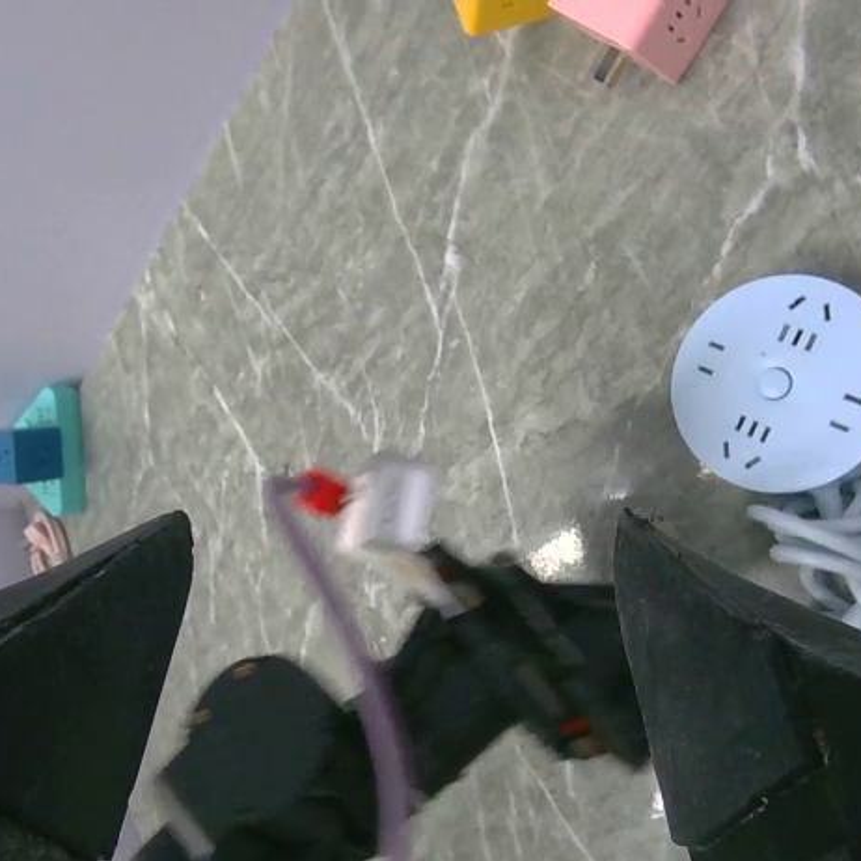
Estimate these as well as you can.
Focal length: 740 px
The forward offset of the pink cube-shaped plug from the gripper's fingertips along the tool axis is 29.2 cm.
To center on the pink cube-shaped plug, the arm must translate right.
